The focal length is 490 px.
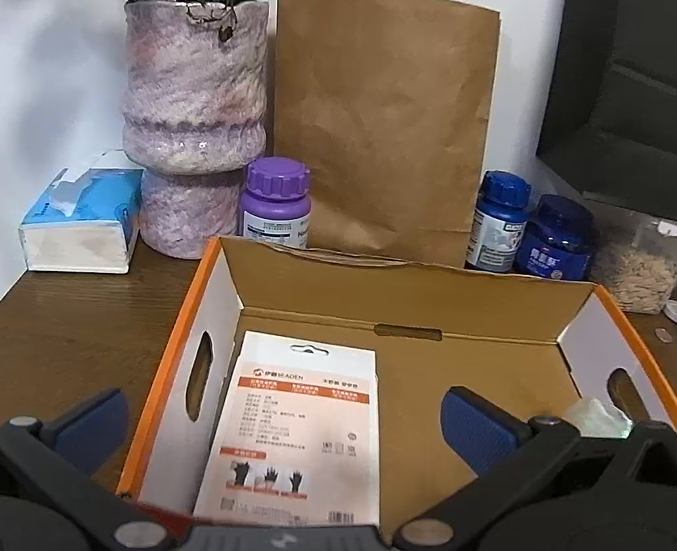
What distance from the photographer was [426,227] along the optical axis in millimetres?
458

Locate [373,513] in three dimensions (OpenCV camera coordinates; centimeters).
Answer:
(2.1, 12.5, 23.7)

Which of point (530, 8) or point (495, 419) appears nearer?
point (495, 419)

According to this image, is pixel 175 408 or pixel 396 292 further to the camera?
pixel 396 292

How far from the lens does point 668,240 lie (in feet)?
1.43

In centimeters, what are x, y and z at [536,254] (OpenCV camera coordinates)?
(21.0, -2.2, 48.9)

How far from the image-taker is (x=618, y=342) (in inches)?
13.34

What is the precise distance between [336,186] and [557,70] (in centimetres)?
26.3

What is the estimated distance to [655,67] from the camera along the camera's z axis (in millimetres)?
342

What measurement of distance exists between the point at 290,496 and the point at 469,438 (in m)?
0.14

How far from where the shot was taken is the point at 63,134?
49.0 cm

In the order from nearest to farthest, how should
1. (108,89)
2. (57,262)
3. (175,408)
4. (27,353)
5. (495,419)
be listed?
(495,419)
(175,408)
(27,353)
(57,262)
(108,89)

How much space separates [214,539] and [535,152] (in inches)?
21.01

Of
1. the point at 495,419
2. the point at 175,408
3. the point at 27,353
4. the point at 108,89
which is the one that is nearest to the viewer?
the point at 495,419

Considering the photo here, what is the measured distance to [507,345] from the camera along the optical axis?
40.7 centimetres

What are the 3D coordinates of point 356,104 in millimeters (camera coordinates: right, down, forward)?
(17, -149, 411)

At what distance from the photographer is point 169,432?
22.2cm

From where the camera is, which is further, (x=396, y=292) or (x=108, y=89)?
(x=108, y=89)

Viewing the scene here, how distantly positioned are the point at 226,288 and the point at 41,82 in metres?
0.36

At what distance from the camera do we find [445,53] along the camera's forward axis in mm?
383

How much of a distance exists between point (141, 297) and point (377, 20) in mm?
308

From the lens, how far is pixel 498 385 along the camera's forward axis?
1.192ft

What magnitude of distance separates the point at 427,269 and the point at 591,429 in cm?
17.1
